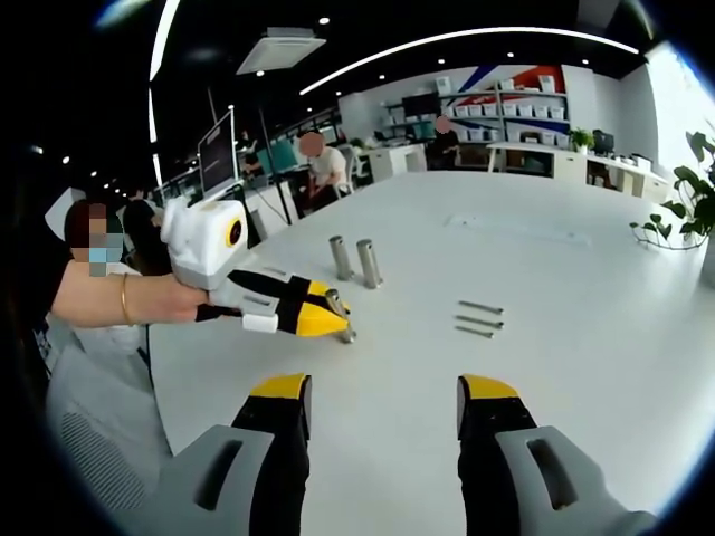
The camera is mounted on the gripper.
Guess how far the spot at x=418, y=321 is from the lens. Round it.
Roughly 25 cm

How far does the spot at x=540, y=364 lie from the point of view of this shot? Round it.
Roughly 16 cm

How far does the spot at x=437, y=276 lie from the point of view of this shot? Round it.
Roughly 31 cm

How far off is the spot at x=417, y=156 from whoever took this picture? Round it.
Roughly 368 cm

